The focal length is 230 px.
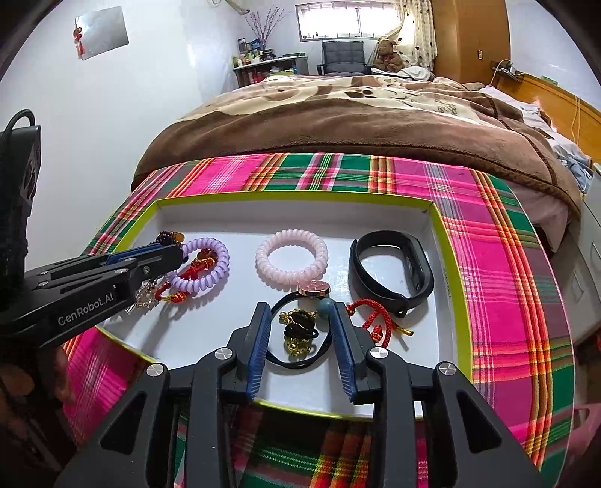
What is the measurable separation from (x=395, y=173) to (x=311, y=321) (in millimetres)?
205

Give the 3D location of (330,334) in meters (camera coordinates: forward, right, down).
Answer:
(0.130, 0.019, 0.049)

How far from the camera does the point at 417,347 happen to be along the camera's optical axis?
11.9cm

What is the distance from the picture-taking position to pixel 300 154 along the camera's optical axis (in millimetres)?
302

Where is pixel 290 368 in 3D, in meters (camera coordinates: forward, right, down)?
(0.122, -0.005, 0.068)

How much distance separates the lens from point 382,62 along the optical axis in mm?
1704

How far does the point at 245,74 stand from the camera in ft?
6.61

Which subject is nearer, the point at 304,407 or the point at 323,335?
the point at 304,407

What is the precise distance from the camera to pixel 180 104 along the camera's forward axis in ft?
4.64

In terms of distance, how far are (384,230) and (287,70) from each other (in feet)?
8.44

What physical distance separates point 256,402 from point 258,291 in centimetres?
8.6

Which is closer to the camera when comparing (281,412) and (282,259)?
(281,412)

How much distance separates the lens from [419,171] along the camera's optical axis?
24.4cm

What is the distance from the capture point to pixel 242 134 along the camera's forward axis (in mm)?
599

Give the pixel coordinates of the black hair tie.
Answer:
(301,334)

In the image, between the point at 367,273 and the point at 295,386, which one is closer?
the point at 295,386

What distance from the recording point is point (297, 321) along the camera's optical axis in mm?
128
